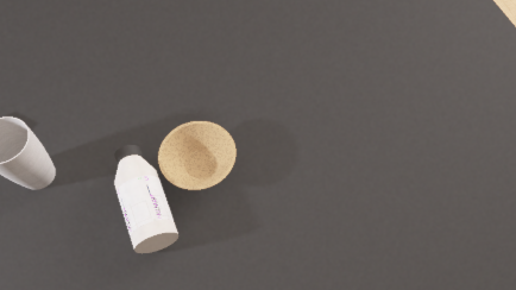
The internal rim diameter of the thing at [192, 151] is 3.2in.
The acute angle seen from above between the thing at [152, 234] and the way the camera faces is 18 deg.
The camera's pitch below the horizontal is 62 deg.
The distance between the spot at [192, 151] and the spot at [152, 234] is 4.9in.
